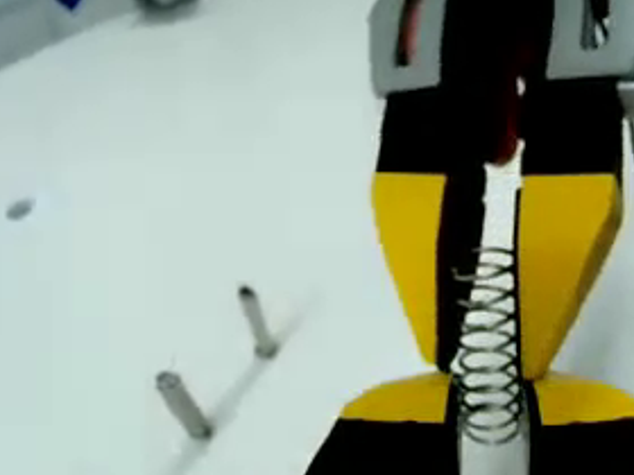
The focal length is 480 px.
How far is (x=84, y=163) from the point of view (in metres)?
0.518

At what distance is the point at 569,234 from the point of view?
0.086 metres

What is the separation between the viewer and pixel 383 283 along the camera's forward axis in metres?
0.352

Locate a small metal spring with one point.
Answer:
(490,353)

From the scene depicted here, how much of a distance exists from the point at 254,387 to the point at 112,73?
2.117ft

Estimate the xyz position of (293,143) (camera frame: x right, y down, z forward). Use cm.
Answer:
(-2.7, -9.9, 51.5)

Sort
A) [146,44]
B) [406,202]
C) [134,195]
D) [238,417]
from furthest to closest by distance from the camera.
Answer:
1. [146,44]
2. [134,195]
3. [238,417]
4. [406,202]

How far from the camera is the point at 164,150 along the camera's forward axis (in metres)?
0.527

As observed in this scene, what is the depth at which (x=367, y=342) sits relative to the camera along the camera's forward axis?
31.3 centimetres

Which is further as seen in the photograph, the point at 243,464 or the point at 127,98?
the point at 127,98

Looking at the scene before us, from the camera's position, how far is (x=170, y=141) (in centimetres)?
54.1

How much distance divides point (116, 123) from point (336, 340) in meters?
0.440

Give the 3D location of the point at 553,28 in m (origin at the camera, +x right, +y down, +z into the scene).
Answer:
(0.052, -0.047, 0.091)

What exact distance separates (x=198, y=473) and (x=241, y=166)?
1.028 feet

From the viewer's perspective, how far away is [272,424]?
27.5cm

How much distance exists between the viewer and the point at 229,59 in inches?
28.87

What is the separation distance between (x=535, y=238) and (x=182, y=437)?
25.5 cm

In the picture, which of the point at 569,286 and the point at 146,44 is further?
the point at 146,44
